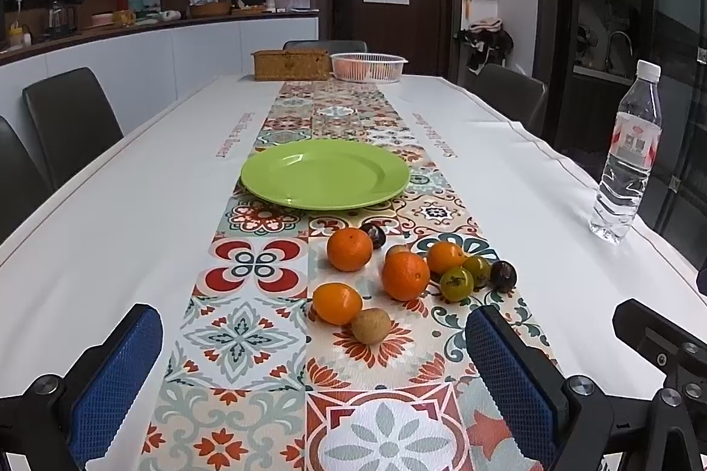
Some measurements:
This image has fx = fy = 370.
Exceeds 3 inches in width: the small orange at column 349, row 248? Return a boolean.
Answer:
False
Where along the depth axis is the green plate, counting from the camera?
Answer:
20.0 inches.
Please report the distance between the lens and the brown round fruit at column 373, row 324.
Answer:
9.6 inches.
Compare the depth of the small orange at column 349, row 248 and the basket at column 379, row 69. Which is farther?
Answer:
The basket.
